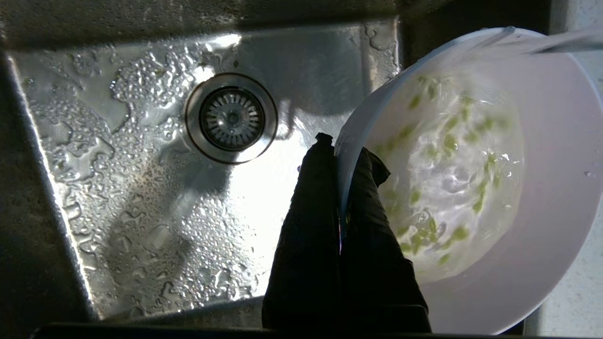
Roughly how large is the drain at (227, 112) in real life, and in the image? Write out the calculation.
True size ≈ 11.0 cm
Edge pixels: (209, 79), (253, 158)
Size in pixels = √((253 − 209)² + (158 − 79)²) = 90 px
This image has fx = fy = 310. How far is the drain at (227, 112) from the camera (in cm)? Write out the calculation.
Distance = focal length × true size / size in pixels = 310 × 11.0 / 90 = 37.9 cm
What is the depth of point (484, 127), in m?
0.165
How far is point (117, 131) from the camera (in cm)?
36.4
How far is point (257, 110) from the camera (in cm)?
38.7
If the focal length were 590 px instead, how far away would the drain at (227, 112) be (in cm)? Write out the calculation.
Distance = focal length × true size / size in pixels = 590 × 11.0 / 90 = 72.1 cm
